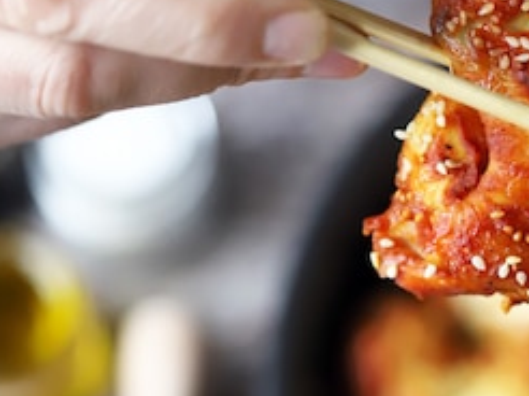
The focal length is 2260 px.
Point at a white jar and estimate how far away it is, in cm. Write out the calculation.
Position in the image: (127, 177)
Endpoints: (37, 205), (218, 149)
Apparent span = sqrt((218 - 37)^2 + (205 - 149)^2) = 189 px
Actual span ≈ 4.9 cm
Depth = focal length * actual span / apparent span = 2260 * 4.9 / 189 = 58.6 cm
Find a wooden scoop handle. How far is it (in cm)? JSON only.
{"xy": [155, 390], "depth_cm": 56.5}
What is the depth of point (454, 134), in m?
0.364
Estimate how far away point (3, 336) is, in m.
0.578
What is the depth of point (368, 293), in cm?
55.8
